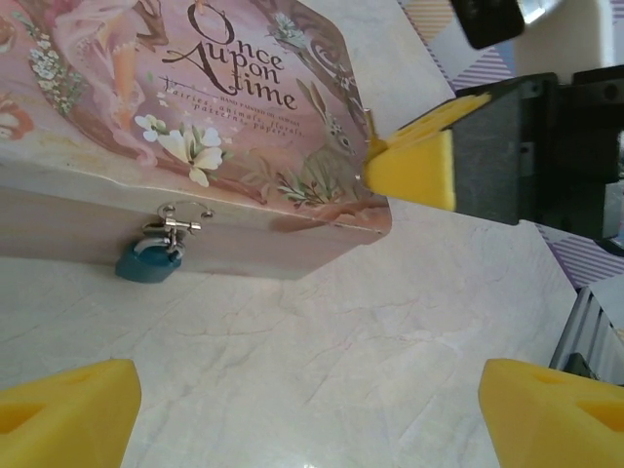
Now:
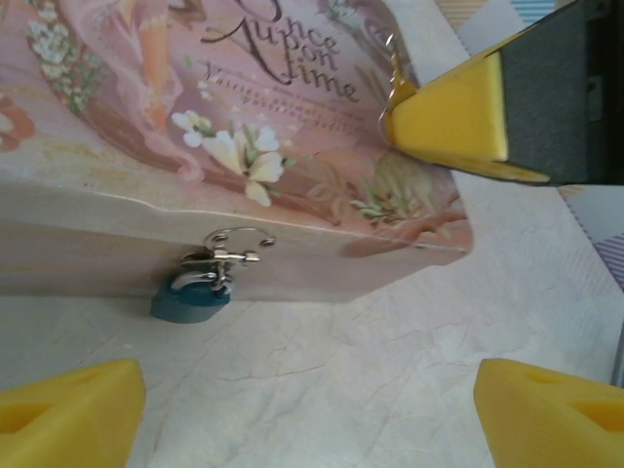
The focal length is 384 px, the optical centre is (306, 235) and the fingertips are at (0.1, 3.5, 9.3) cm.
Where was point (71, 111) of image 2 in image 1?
[59, 113]
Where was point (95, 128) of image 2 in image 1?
[76, 125]
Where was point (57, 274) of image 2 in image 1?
[46, 237]
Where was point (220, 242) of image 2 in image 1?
[169, 212]
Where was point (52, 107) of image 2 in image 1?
[46, 111]
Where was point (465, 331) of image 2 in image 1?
[407, 311]
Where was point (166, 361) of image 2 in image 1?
[134, 316]
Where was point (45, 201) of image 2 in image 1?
[40, 175]
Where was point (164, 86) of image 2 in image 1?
[130, 96]
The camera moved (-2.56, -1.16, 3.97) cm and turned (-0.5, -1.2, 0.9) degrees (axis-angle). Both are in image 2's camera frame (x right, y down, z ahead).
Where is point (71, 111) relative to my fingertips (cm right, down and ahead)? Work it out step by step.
In image 1: (59, 113)
Lens distortion: small
With the camera's turn undone = (59, 113) rotated by (0.5, 1.2, -0.9) degrees = (68, 115)
Parallax in y = 115 - 111 = 4 px, too small to triangulate
Estimated depth ~ 9.1 cm
Right of the camera = (x - centre x) * depth / focal length = (71 - 306) * 9.1 / 384 = -5.6 cm
Down from the camera = (y - centre y) * depth / focal length = (111 - 235) * 9.1 / 384 = -2.9 cm
From the fingertips = (right, down, depth) - fingertips = (-5.6, -2.9, 9.1) - (0.1, 3.5, 9.3) = (-5.7, -6.4, -0.2) cm
Between the fingers? no
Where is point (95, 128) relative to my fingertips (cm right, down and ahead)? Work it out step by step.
In image 1: (76, 125)
Lens distortion: small, but the shift is too small to rely on once the turn is undone
Estimated depth ~ 9.2 cm
Right of the camera = (x - centre x) * depth / focal length = (95 - 306) * 9.2 / 384 = -5.1 cm
Down from the camera = (y - centre y) * depth / focal length = (128 - 235) * 9.2 / 384 = -2.6 cm
From the fingertips = (right, down, depth) - fingertips = (-5.1, -2.6, 9.2) - (0.1, 3.5, 9.3) = (-5.2, -6.1, -0.1) cm
Between the fingers? no
